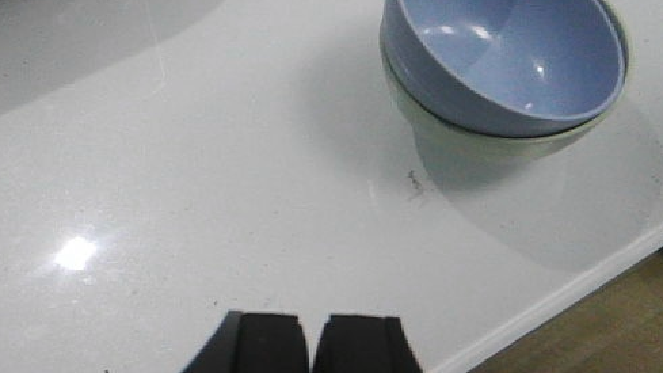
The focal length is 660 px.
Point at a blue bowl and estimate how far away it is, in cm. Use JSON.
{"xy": [498, 40], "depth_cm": 40.9}
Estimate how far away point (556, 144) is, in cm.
33.6
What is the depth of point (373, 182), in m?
0.39
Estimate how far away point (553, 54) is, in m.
0.40
